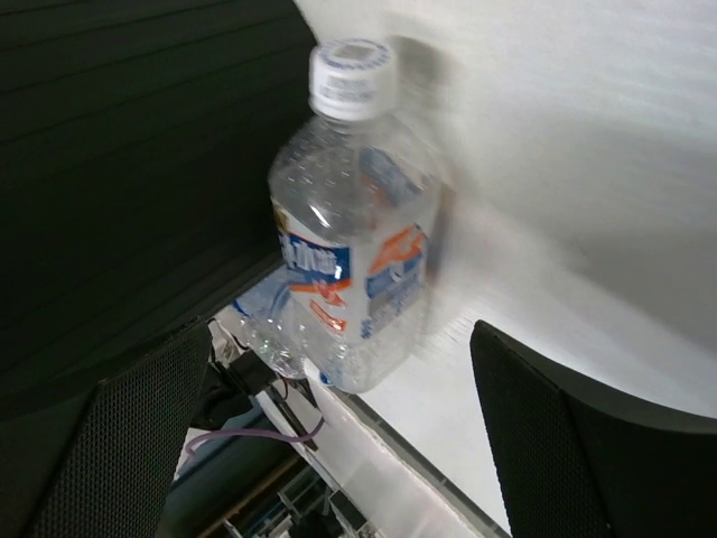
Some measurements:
Input: By how much, and which way, is the bottle @ (354, 184) off to the side of the gripper in mm? Tell me briefly.
Output: Approximately 4 millimetres right.
Input: Range to the bottle @ (354, 184) in mm? Tell me briefly.
Output: Somewhere near 166 millimetres.
